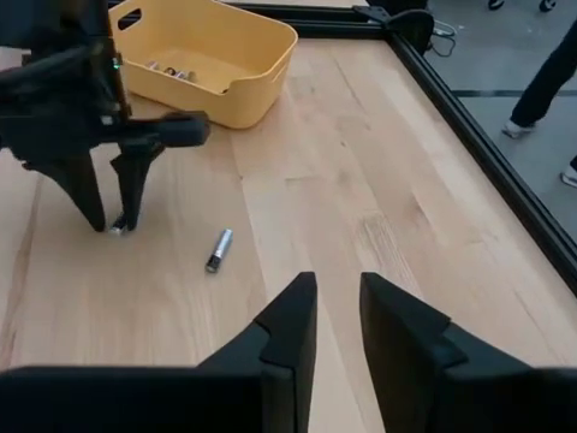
<question>Tell me if the surface at [64, 339] is farther away than the surface at [569, 19]. (yes/no)</question>
<answer>no</answer>
<question>Please identify which of the surface at [460, 76] and the surface at [529, 273] is nearest the camera.</question>
<answer>The surface at [529, 273] is closer.</answer>
<question>Between the surface at [507, 28] and the surface at [89, 236], which is further from where the shot was taken?</question>
<answer>The surface at [507, 28].</answer>
<question>Estimate how far from the lens the surface at [28, 28] is. (in inches)</question>
<answer>Estimated at 8.4 inches.</answer>
<question>How far off is the surface at [64, 339] from the surface at [569, 19]? (in inches)</question>
<answer>I get 163.5 inches.</answer>
<question>how far is the surface at [507, 28] from the surface at [89, 236] in real life
(in inches)</question>
<answer>Approximately 134.9 inches.</answer>
<question>So how far is the surface at [28, 28] from the surface at [460, 76]? (in inches)</question>
<answer>About 99.1 inches, straight-line.</answer>
